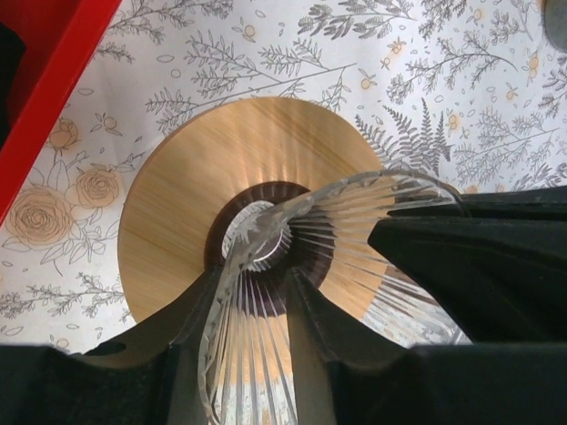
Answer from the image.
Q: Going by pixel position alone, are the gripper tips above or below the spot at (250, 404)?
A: above
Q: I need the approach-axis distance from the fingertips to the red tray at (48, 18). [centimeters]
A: ~15.5cm
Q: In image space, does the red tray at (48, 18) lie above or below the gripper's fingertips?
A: above
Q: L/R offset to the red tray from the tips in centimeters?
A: 12.3cm left
